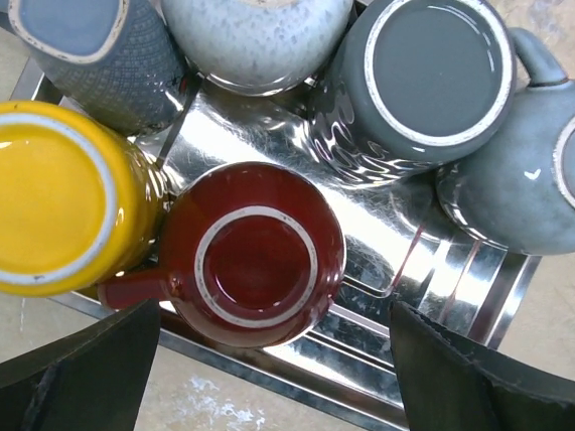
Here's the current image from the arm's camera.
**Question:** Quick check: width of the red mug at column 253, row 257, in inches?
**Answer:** Maybe 3.6 inches.

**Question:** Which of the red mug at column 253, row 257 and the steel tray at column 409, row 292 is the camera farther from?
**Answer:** The steel tray sits farther back.

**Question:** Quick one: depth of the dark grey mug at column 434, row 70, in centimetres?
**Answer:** The depth is 17.4 centimetres.

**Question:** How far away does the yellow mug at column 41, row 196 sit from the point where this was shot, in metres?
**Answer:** Estimated at 0.159 metres.

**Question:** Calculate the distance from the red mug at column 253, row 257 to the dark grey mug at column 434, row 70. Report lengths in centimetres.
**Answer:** My estimate is 11.6 centimetres.

